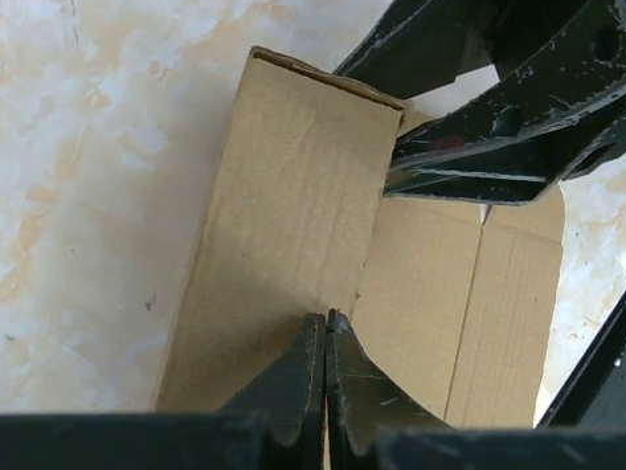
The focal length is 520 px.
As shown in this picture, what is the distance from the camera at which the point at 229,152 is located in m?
0.15

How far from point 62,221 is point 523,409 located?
0.801ft

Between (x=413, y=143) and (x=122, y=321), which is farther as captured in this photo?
(x=122, y=321)

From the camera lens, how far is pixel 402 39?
17.1cm

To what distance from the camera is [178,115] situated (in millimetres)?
232

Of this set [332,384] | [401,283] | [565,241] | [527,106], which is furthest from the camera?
[565,241]

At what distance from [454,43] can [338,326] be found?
4.44 inches

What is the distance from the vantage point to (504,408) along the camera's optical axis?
26.6 centimetres

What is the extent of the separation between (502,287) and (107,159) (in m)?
0.20

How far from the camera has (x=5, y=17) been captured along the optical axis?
0.706 ft

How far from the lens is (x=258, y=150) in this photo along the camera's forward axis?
0.15 m

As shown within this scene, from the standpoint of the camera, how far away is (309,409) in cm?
7.9

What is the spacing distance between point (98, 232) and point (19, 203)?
32 millimetres

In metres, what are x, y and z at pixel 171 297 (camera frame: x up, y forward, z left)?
(-0.027, 0.225, 0.062)

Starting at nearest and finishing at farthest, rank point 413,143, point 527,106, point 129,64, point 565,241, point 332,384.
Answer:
point 332,384 → point 527,106 → point 413,143 → point 129,64 → point 565,241

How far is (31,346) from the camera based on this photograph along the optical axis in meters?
0.21

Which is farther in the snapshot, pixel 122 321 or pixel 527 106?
pixel 122 321

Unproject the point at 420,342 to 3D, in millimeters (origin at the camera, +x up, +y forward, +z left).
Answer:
(-54, 255, -53)

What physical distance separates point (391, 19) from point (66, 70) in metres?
0.14

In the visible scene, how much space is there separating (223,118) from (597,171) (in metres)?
0.22

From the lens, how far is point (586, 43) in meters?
0.12

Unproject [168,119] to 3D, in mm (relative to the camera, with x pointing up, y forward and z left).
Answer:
(50, 231, 63)
